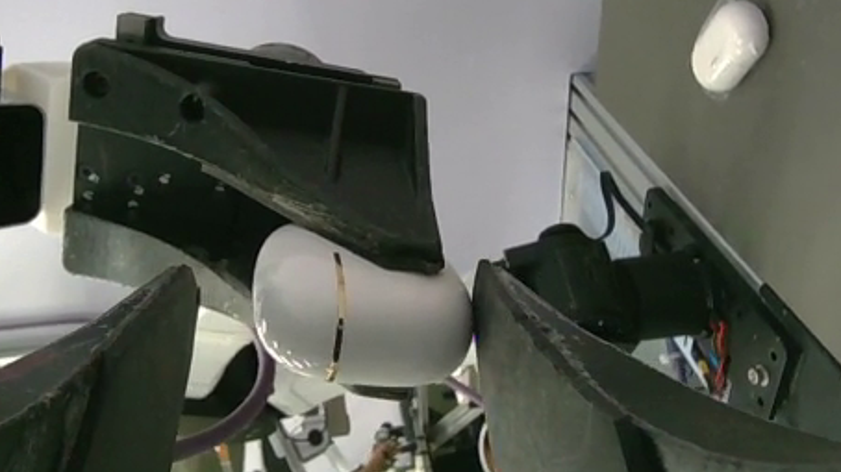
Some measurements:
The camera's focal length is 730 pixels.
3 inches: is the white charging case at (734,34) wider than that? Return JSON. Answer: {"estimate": false}
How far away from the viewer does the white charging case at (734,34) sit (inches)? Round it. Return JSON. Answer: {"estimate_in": 17}
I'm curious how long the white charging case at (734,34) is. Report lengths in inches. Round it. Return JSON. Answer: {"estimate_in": 2}
